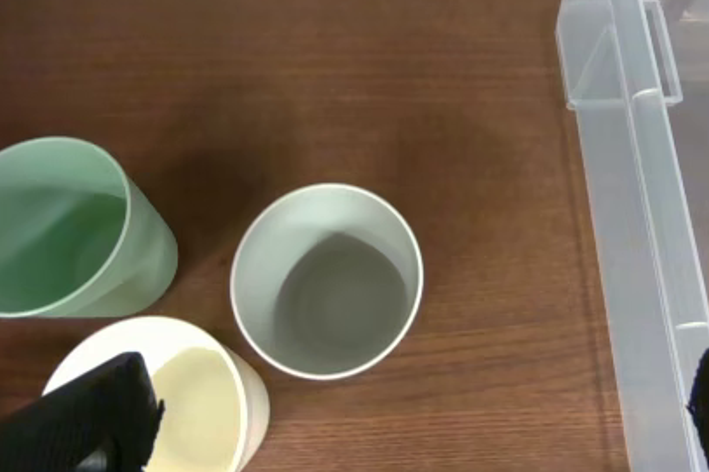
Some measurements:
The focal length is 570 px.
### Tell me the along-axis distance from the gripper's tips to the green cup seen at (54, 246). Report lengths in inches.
6.9 in

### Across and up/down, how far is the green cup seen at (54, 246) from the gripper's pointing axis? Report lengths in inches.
7.6 in to the left, then 3.4 in down

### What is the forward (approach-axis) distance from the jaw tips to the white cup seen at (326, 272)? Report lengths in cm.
18.2 cm

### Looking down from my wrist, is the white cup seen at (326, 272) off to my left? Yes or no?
yes

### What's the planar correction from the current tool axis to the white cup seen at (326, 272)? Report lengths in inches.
2.2 in to the left, then 4.2 in down

